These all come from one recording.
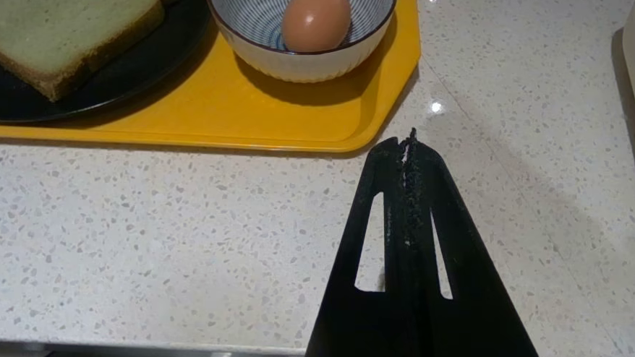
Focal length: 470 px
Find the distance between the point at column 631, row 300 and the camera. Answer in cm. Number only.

25.3

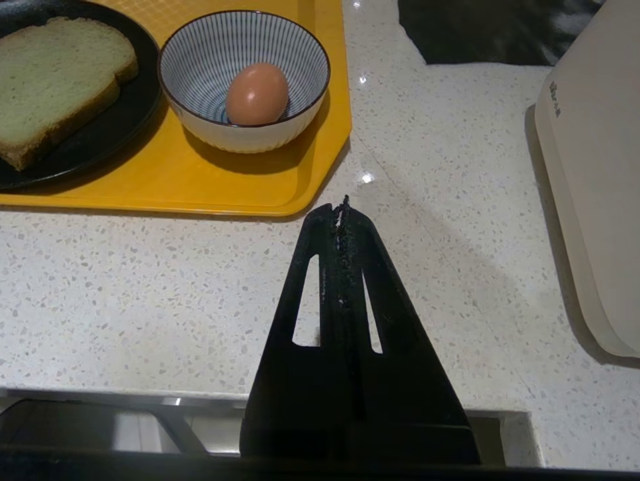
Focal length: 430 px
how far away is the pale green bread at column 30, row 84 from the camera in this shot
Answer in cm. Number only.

29.9

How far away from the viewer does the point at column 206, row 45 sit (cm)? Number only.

31.2

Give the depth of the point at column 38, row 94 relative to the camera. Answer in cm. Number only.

29.6

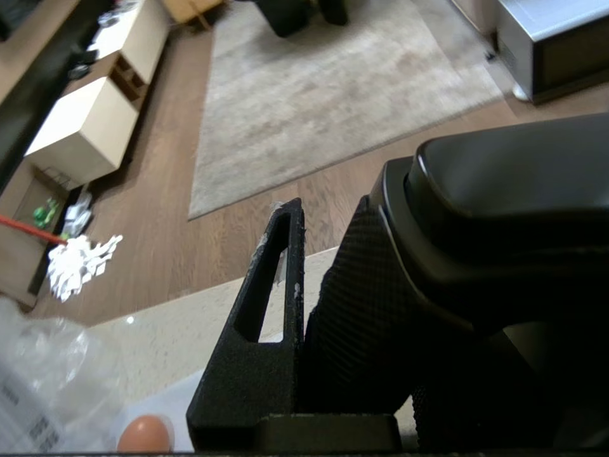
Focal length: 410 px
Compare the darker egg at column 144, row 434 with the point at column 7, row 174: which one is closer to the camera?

darker egg at column 144, row 434

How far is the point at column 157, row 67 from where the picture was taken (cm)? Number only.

357.0

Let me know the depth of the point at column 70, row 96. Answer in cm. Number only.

265.7

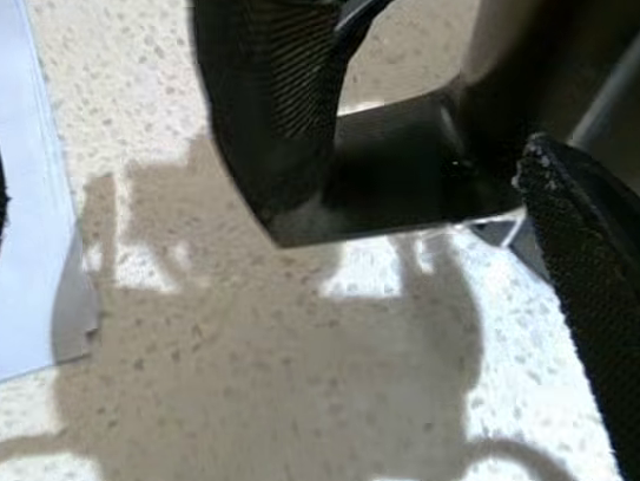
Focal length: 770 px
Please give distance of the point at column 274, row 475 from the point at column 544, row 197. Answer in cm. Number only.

14.2

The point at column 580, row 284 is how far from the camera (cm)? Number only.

11.7

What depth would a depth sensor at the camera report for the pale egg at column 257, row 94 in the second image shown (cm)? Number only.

29.3

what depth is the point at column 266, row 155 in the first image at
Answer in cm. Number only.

29.7

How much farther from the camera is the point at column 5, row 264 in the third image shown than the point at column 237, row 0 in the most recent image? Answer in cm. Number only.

189.1

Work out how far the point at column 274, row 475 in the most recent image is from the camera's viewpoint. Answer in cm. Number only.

23.6

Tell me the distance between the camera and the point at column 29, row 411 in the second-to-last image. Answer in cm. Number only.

37.1

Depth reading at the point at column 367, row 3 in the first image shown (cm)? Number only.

30.0

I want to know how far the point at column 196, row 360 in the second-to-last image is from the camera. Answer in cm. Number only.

43.2

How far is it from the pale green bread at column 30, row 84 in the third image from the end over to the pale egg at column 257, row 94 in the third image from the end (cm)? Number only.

16.9

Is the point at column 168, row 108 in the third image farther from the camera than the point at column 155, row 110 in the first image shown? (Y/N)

Y.

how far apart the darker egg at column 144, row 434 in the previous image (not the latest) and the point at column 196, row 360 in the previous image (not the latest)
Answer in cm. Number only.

8.8

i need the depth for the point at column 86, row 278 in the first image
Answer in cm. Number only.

26.3

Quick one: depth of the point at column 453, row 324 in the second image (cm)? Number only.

28.1

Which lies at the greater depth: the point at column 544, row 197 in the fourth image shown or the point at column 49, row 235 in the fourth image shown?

point at column 49, row 235 in the fourth image shown

